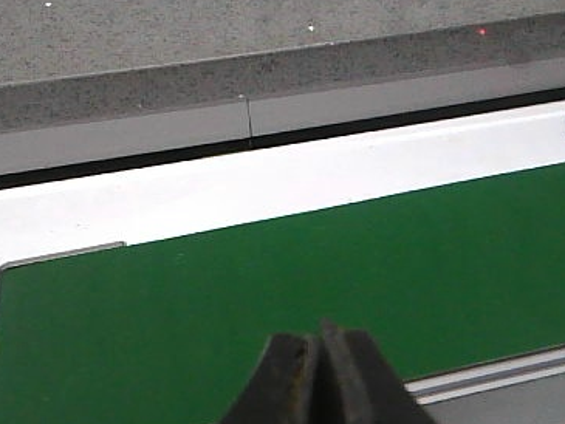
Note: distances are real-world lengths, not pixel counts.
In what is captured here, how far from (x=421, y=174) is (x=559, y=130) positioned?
14.0cm

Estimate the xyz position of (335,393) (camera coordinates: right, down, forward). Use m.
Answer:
(0.007, 0.025, 0.103)

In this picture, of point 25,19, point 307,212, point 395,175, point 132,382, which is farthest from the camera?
point 25,19

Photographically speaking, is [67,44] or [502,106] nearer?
[67,44]

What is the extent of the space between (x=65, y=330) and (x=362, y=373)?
14.13 inches

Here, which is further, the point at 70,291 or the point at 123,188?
the point at 123,188

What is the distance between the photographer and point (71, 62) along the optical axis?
622 millimetres

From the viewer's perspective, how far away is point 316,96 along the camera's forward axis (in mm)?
659

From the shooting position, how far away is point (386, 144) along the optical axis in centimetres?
67.1

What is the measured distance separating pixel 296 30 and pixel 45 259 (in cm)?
29.2

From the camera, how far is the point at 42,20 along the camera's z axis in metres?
0.69

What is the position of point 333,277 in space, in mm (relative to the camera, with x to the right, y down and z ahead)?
(30, 39, 449)

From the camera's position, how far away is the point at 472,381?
395 millimetres

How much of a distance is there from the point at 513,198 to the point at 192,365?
0.770ft

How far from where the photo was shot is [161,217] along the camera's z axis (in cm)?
61.5

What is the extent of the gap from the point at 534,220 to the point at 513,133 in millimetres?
213

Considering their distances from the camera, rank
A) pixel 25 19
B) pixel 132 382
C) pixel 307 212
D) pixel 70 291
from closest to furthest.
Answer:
pixel 132 382
pixel 70 291
pixel 307 212
pixel 25 19

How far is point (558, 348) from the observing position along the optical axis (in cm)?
39.8

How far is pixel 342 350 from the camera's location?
0.364ft

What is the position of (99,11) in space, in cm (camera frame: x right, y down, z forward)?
(-16.5, -18.2, 69.7)

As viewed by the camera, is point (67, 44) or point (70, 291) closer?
point (70, 291)

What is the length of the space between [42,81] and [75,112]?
0.04m

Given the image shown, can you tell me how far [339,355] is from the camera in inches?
4.30
